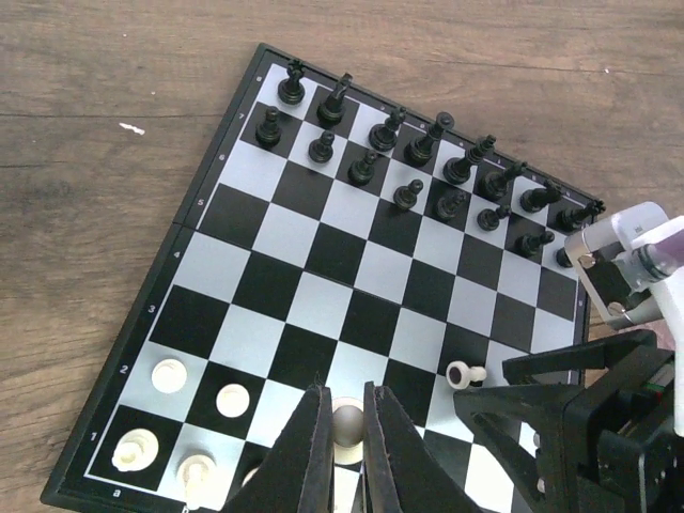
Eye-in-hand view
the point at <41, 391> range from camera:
205mm.
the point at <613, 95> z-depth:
397mm.
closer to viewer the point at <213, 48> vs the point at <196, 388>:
The point at <196, 388>.
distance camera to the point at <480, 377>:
250mm.
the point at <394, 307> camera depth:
253mm.
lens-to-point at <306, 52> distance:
308mm.
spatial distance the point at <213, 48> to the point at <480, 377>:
279mm.
